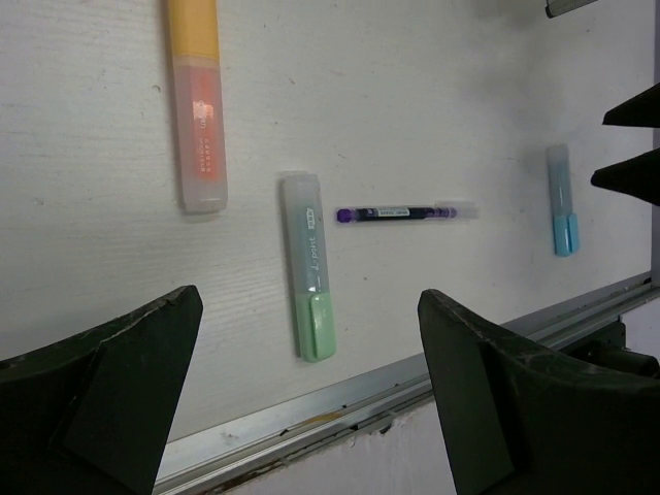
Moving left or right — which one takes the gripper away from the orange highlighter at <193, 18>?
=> Right
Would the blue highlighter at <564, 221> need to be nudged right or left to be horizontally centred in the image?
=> Left
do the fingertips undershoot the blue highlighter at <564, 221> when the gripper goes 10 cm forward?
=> Yes
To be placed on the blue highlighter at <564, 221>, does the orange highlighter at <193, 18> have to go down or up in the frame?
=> Down
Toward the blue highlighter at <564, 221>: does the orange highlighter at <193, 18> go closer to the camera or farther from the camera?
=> Farther
